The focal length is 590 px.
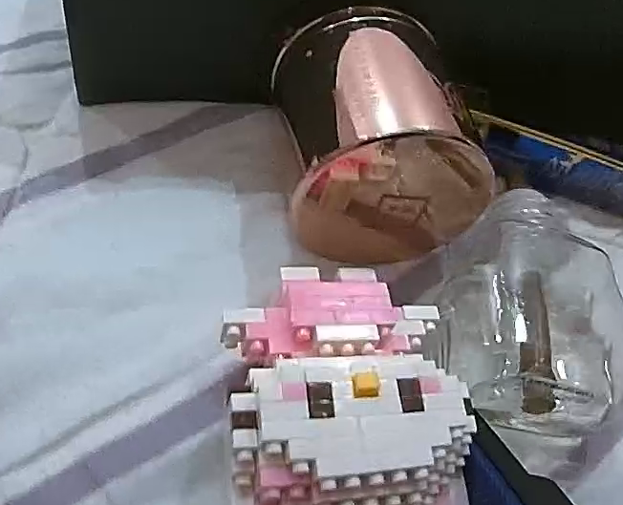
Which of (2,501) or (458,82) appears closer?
(2,501)

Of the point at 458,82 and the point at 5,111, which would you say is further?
the point at 458,82

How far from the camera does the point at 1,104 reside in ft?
0.469

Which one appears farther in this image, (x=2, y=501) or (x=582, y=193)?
(x=582, y=193)

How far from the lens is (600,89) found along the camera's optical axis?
0.173 meters

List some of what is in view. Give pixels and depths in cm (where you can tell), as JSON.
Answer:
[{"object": "clear jar", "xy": [544, 344]}, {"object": "bed", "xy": [28, 286], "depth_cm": 11.5}, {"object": "dark box", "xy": [175, 15], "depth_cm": 13.4}]

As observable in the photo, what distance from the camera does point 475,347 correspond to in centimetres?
12.3

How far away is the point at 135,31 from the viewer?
13.6cm

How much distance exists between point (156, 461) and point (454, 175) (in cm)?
8.2

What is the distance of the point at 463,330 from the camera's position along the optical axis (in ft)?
0.411

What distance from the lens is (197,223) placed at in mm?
133

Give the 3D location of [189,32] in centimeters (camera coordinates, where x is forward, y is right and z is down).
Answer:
(13.9, -2.9, -5.6)

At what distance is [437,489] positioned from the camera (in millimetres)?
94

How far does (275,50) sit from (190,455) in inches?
4.02

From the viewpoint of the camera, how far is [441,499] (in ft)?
0.318

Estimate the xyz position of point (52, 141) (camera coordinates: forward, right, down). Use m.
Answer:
(0.139, -0.066, -0.029)
